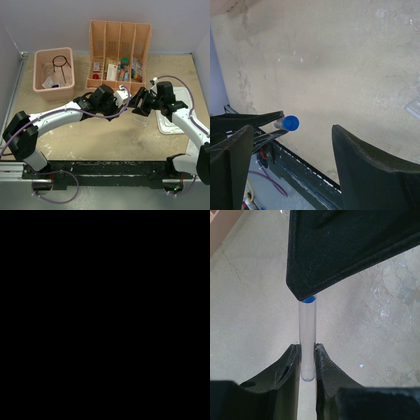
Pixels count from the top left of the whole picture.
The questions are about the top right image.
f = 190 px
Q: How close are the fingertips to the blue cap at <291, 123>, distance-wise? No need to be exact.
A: 1 centimeter
